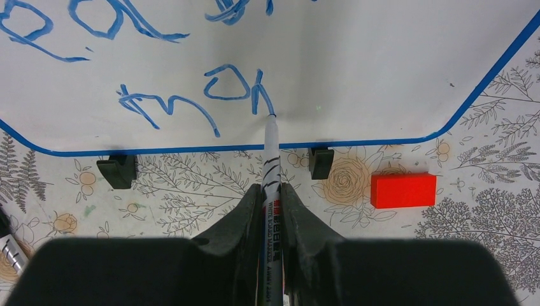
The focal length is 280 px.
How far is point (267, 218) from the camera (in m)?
0.122
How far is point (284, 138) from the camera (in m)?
0.195
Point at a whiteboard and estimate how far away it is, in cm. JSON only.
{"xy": [139, 76], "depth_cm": 14.5}
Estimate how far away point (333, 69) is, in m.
0.145
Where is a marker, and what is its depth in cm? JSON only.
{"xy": [270, 272], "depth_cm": 10.5}
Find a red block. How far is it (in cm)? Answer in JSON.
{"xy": [400, 190], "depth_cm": 22.3}
